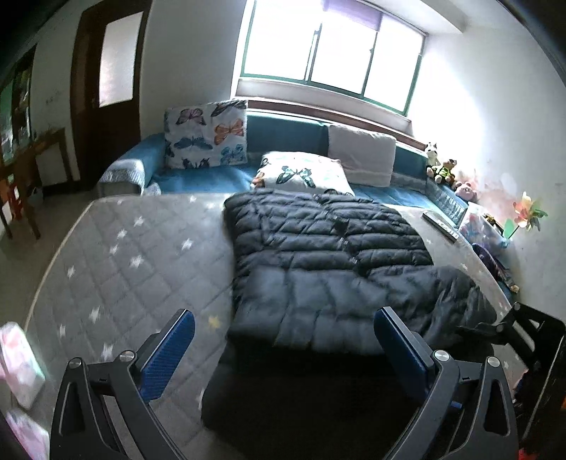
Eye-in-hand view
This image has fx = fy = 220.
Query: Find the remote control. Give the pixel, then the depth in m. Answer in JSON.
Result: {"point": [440, 225], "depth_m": 0.599}
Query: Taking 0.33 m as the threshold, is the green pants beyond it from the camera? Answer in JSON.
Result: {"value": null}
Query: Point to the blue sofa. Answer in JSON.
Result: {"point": [198, 177]}
